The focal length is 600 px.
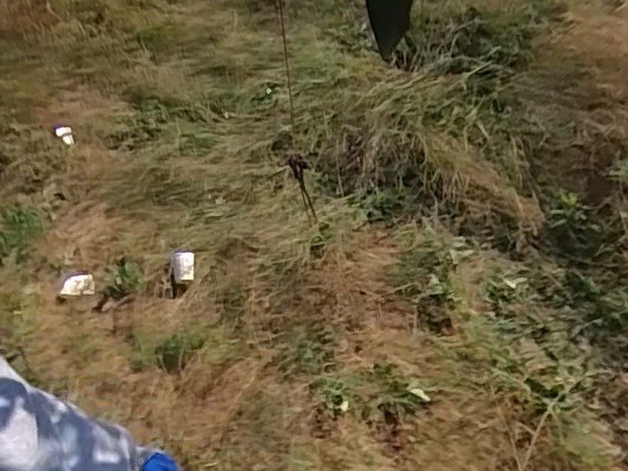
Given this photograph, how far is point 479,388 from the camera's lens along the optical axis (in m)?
1.317

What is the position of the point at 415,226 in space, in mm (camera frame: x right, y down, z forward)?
(277, -24, 1637)

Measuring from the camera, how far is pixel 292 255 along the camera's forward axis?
164.2 centimetres

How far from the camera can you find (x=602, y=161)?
167.3 centimetres

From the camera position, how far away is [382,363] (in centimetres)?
138.9

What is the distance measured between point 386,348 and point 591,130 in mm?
900

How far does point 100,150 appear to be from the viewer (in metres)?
2.166

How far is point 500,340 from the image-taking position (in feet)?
4.726

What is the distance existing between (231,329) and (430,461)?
1.926 ft

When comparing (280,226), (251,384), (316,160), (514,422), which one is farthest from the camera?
(316,160)

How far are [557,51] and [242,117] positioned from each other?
1148mm

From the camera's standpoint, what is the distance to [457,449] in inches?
49.58

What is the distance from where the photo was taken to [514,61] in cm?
208.8

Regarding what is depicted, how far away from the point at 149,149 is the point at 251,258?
2.405 ft

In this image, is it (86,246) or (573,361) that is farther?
(86,246)

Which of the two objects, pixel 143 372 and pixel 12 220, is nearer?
pixel 143 372

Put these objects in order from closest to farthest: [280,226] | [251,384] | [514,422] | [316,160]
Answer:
1. [514,422]
2. [251,384]
3. [280,226]
4. [316,160]

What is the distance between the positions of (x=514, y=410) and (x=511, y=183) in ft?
2.416

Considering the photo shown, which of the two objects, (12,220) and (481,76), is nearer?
(12,220)

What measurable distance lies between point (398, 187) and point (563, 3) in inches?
42.63

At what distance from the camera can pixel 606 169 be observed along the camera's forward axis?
1.668 meters

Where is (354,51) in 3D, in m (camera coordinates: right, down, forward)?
(0.183, -0.833, 2.718)

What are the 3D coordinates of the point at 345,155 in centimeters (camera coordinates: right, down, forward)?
(10.3, -26.3, 196.3)
